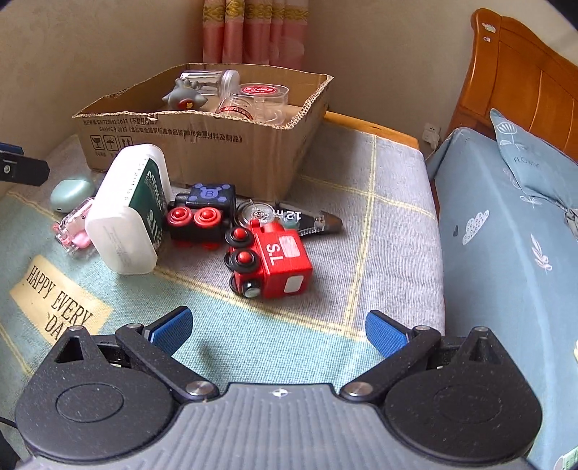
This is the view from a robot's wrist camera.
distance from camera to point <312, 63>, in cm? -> ~106.1 cm
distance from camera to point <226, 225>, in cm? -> ~19.5 cm
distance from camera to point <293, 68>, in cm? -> ~85.6 cm
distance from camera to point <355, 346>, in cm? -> ~16.0 cm
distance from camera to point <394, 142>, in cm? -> ~36.3 cm
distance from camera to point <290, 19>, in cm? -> ~69.7 cm
